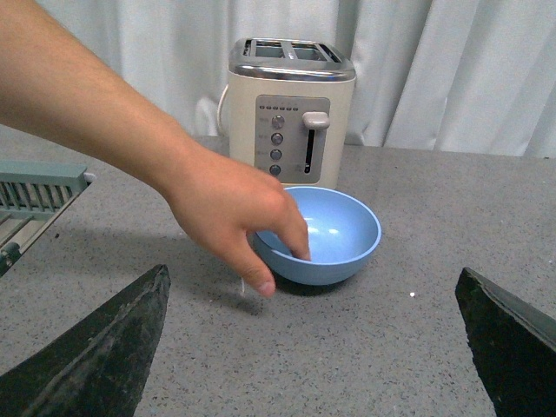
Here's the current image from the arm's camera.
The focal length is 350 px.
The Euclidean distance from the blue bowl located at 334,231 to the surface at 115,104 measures 28.4 cm.
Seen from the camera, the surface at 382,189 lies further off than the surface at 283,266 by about 23.0 cm.
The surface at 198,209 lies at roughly 24.1 cm from the camera.
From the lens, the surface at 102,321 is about 7.3 cm away.
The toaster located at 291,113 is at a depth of 40.8 cm.
